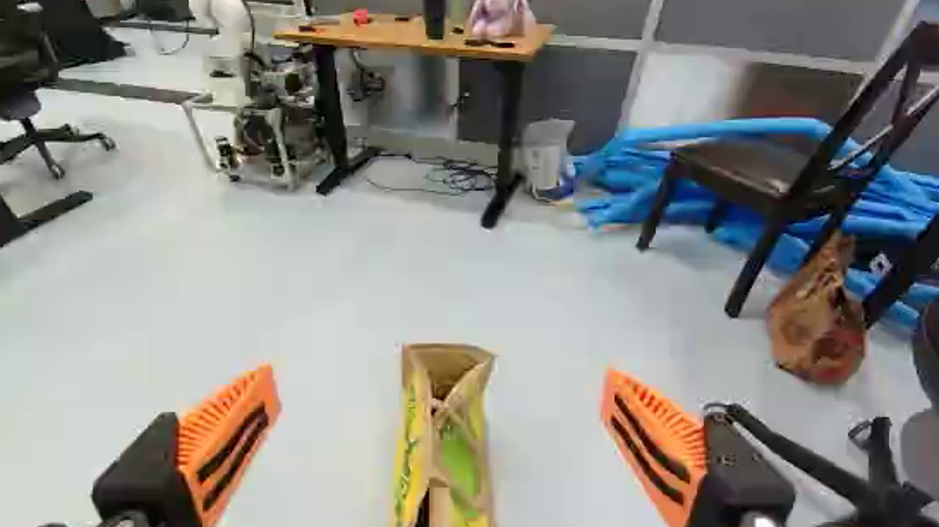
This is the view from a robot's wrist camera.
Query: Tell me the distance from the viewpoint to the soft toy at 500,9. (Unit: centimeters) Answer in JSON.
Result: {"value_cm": 142.9}
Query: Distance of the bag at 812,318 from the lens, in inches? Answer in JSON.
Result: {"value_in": 45.3}
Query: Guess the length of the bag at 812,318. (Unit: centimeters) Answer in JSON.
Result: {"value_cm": 36.6}
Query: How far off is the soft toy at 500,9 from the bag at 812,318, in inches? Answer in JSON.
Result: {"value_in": 54.4}
